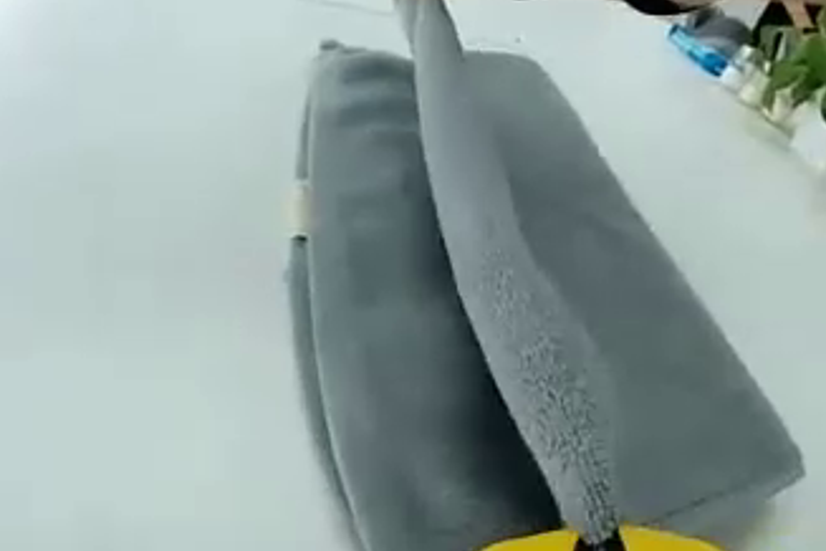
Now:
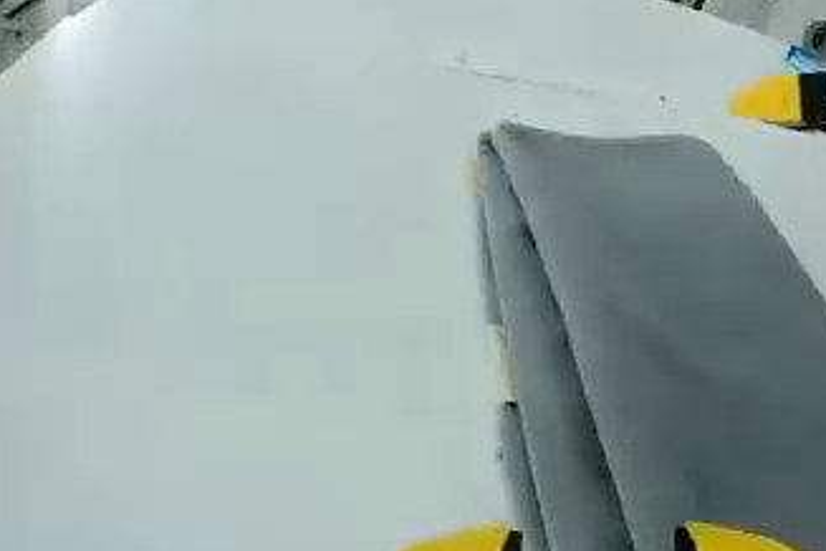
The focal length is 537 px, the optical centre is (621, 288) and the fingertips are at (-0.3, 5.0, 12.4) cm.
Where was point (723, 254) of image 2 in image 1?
[539, 167]
